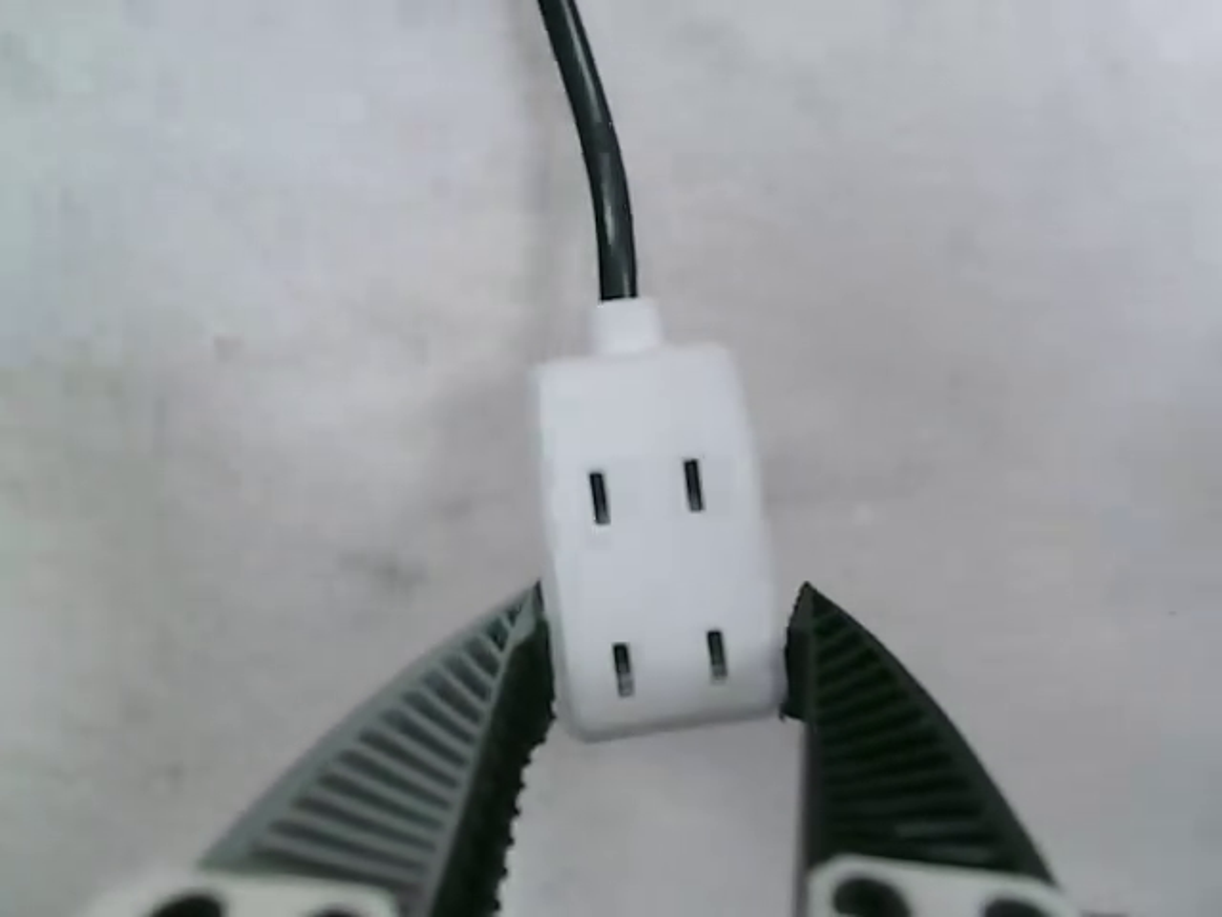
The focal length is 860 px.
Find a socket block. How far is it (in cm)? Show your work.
Position in the image: (650, 497)
Opposite edges: (630, 350), (676, 725)
Apparent span = √((676 - 630)² + (725 - 350)²) = 378 px
Real span ≈ 4.7 cm
Depth = focal length × real span / apparent span = 860 × 4.7 / 378 = 10.7 cm
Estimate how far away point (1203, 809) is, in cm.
16.6
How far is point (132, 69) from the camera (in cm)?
13.4
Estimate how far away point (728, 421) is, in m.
0.108
